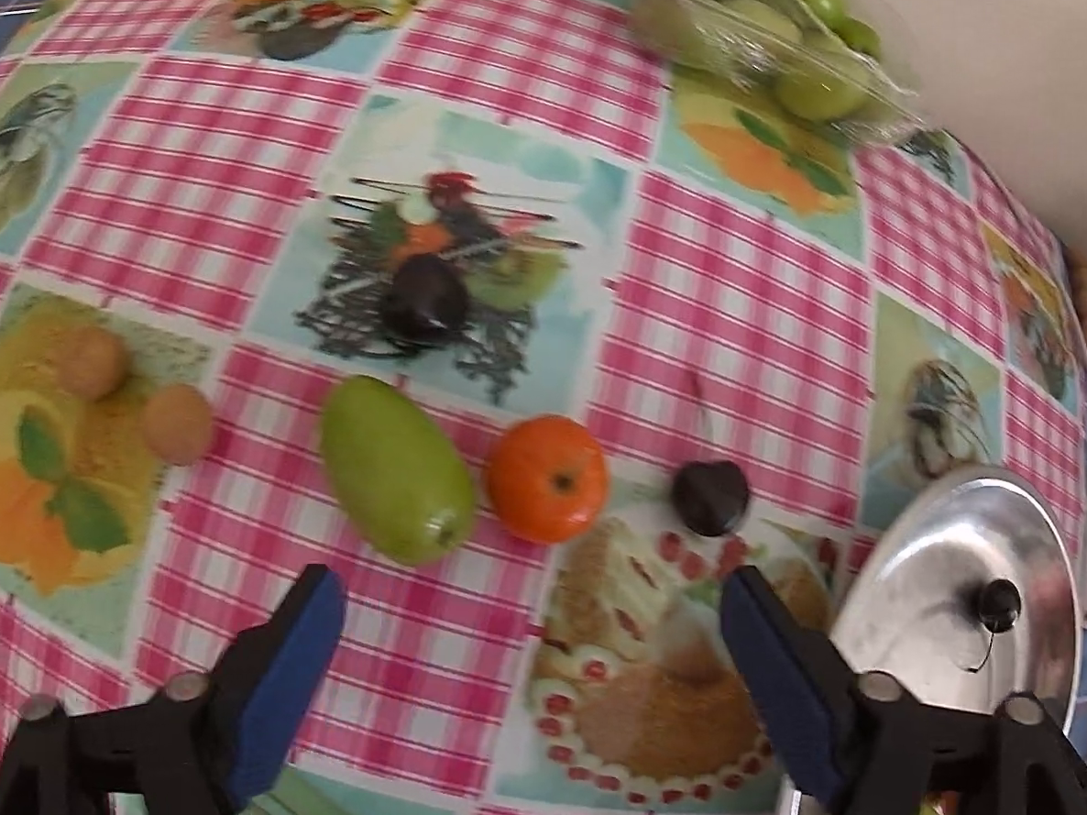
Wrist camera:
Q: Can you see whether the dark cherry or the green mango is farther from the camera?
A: dark cherry
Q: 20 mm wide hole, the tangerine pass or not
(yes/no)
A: No.
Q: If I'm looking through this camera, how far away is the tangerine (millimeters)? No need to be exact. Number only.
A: 154
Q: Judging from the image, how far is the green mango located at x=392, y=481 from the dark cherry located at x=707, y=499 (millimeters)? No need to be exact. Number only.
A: 97
